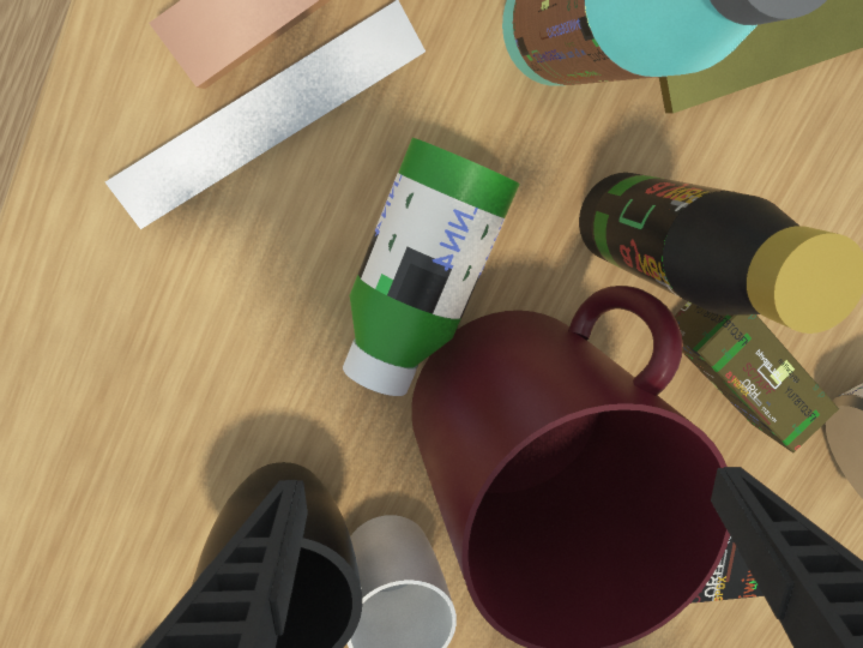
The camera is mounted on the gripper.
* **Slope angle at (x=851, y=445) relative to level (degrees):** 90
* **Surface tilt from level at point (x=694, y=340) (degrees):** 90
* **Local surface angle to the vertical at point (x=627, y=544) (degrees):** 0
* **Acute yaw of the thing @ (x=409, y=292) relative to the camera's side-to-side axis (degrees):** 67
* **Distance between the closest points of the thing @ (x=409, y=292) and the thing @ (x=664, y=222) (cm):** 4.1
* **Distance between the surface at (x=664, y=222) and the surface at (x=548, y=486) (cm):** 15.8
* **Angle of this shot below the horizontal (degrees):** 70
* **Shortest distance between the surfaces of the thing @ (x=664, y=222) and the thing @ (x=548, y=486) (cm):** 0.4
